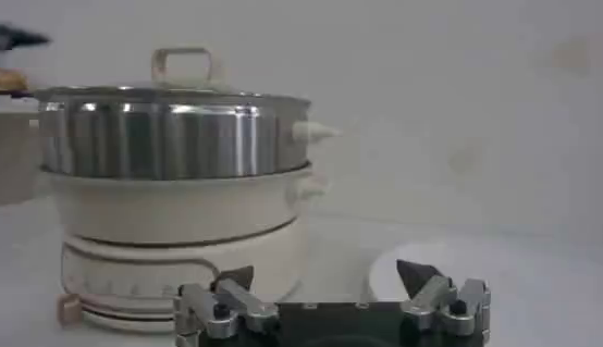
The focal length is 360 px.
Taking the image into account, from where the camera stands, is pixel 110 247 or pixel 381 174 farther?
pixel 381 174

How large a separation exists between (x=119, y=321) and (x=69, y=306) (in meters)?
0.054

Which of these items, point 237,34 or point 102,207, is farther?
point 237,34

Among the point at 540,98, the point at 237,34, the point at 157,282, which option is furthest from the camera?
the point at 237,34

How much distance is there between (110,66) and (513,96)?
2.899ft

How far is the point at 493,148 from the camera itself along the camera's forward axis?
0.659 m

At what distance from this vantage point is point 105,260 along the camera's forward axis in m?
0.308

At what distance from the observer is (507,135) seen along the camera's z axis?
0.649m

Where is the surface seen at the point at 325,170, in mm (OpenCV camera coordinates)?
(52, -6, 760)

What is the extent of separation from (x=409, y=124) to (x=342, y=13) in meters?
0.251

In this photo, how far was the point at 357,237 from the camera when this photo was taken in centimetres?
63.3

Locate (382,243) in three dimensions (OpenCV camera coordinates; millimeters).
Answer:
(139, 120, 611)

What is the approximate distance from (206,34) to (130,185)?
0.596m

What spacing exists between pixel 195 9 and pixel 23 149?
62.9cm

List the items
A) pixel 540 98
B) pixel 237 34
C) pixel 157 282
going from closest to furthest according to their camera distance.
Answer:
pixel 157 282, pixel 540 98, pixel 237 34

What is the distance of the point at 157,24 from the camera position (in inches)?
32.85

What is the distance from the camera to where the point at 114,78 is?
0.885 meters

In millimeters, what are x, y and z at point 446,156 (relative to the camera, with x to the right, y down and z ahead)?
(279, -33, 685)

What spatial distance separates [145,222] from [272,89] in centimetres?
51.5

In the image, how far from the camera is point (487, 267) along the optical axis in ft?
1.572

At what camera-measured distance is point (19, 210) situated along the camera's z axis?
721 mm

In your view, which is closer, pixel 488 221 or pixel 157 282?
pixel 157 282

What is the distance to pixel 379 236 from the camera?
643mm
